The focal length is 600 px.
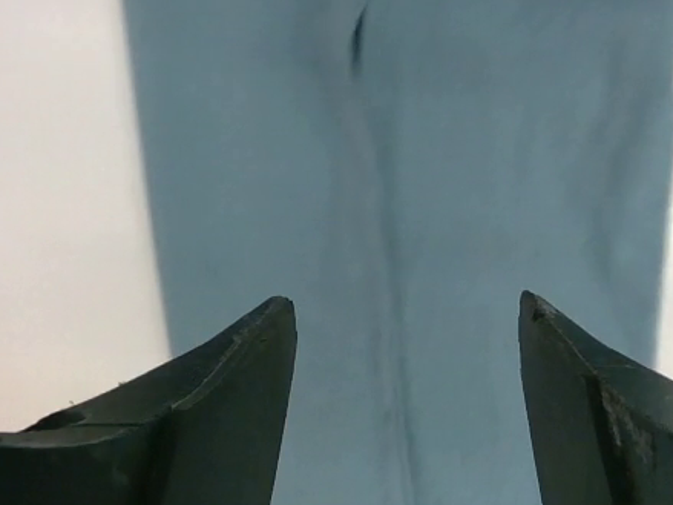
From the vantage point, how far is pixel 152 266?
12.06 inches

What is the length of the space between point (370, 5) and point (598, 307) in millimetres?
168

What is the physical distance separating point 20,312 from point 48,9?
0.153 m

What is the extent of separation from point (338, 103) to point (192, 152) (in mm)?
73

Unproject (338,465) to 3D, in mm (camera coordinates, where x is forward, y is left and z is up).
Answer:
(315, -2, -110)

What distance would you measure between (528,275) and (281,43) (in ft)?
0.495

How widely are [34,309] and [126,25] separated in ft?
0.506

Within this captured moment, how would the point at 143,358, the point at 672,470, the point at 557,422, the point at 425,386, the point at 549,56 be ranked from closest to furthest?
1. the point at 672,470
2. the point at 557,422
3. the point at 549,56
4. the point at 425,386
5. the point at 143,358

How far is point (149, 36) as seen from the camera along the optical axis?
0.275 metres

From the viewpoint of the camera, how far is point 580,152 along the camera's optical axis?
24.8 cm

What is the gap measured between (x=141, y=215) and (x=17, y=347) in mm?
108

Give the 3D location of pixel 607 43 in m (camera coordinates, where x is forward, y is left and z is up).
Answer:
(0.234, -0.112, 0.086)

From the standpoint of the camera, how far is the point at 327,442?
31.3 centimetres

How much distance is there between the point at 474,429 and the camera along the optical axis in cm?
29.3

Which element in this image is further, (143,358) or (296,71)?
(143,358)

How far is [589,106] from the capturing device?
9.53 inches

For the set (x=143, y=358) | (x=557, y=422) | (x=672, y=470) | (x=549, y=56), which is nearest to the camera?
(x=672, y=470)

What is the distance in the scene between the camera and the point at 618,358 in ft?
0.319

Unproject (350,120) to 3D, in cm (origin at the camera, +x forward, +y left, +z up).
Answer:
(26.5, -0.7, 5.9)

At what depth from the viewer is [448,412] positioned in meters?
0.293

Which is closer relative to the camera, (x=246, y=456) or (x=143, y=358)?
(x=246, y=456)

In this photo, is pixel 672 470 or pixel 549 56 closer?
pixel 672 470

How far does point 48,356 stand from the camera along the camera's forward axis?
1.096ft
